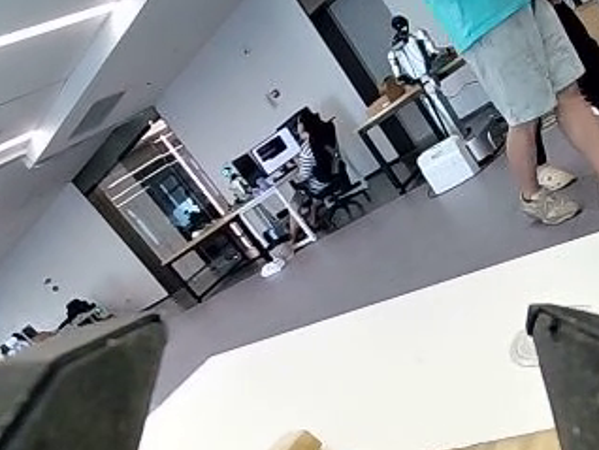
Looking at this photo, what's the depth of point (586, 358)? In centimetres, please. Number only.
7.6
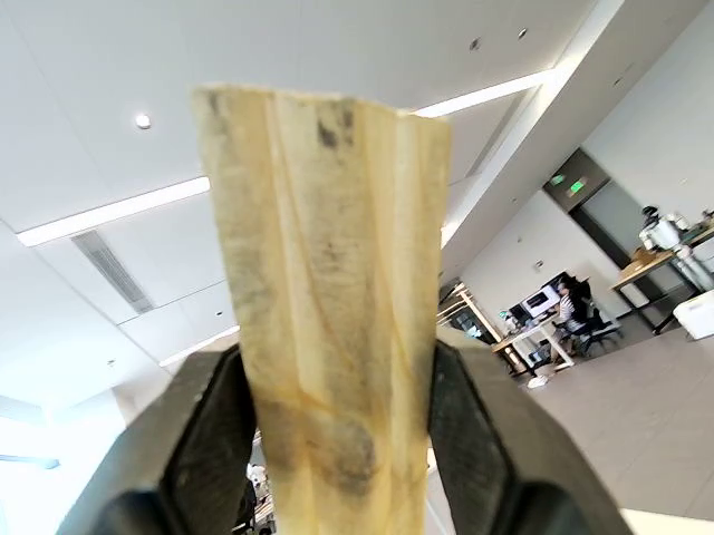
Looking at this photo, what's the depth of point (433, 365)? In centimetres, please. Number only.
7.8
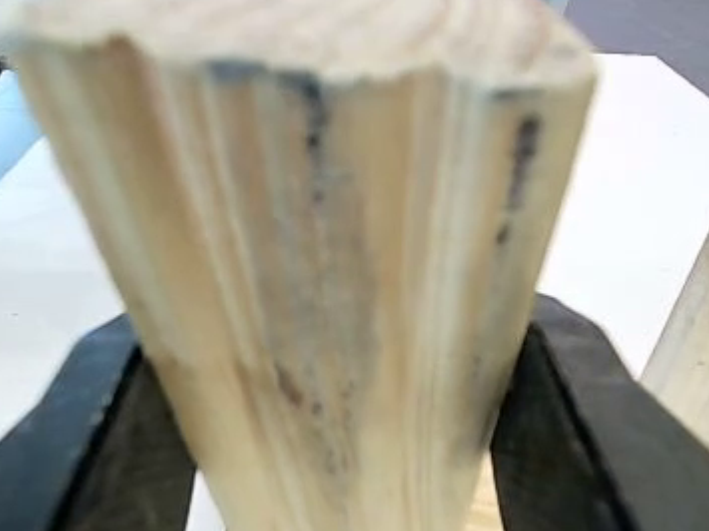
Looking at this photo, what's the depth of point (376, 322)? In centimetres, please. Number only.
6.6
